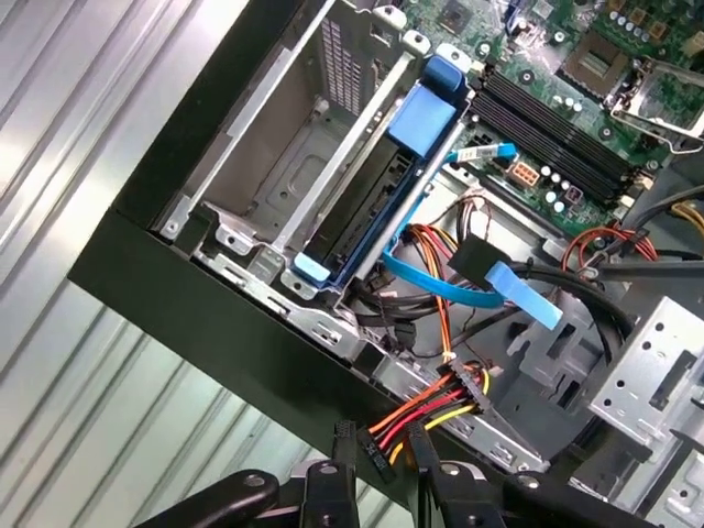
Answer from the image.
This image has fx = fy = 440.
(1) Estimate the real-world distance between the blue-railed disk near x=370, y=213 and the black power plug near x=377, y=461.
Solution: Roughly 0.105 meters.
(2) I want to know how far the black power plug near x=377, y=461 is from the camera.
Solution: Roughly 0.168 meters.
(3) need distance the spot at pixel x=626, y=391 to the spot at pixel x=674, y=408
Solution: Roughly 0.023 meters.
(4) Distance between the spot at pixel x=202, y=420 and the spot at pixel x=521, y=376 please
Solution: Roughly 0.258 meters.
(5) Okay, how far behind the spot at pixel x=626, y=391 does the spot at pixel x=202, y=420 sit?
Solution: Roughly 0.168 meters.
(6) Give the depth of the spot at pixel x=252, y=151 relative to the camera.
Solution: Roughly 0.277 meters.
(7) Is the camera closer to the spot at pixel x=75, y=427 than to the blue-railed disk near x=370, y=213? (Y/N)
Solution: N.
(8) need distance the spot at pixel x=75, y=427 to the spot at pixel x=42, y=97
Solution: Roughly 0.273 meters.
